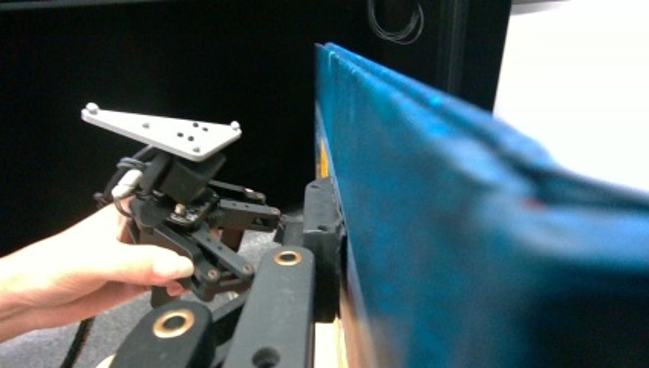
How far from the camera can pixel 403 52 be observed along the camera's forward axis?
1441mm

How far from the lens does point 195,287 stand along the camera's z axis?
205 millimetres

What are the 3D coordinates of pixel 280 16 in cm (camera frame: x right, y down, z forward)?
(-14.8, -58.8, 116.0)

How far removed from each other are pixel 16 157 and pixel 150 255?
1.147 m

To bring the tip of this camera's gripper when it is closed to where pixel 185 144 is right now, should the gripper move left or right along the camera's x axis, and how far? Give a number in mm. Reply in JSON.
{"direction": "left", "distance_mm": 91}

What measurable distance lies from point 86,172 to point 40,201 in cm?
16.6

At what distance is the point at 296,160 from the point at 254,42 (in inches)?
20.38

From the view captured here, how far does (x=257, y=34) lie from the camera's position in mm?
1151

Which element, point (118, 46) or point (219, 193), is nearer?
point (219, 193)

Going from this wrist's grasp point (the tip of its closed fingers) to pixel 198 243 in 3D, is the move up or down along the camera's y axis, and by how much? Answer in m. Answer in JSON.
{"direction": "down", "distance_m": 0.032}

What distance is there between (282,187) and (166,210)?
130.1cm

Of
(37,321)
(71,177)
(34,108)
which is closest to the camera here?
(37,321)

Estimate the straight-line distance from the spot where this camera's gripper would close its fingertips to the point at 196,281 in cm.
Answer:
13.9

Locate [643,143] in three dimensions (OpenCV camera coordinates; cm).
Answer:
(111.3, -14.1, 114.8)

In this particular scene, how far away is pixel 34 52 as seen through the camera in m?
0.911

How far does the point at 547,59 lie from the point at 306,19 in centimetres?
97.6

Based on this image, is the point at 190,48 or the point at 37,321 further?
the point at 190,48

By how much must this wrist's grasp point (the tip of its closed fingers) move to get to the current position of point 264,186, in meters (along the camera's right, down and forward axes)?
(-0.268, 0.003, 1.344)

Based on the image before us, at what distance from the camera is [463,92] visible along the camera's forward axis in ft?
4.642

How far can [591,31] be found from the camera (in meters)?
1.184

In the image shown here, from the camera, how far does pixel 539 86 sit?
1.387 m

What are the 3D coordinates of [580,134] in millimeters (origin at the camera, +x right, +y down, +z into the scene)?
(1020, -197, 1305)

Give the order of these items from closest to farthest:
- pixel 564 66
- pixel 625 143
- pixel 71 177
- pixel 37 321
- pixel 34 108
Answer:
pixel 37 321 → pixel 34 108 → pixel 71 177 → pixel 625 143 → pixel 564 66

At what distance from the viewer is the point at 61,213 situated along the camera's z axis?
111.2 centimetres

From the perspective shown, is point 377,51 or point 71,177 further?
point 377,51

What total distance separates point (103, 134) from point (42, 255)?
3.355 feet

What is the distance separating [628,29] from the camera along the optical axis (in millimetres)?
1102
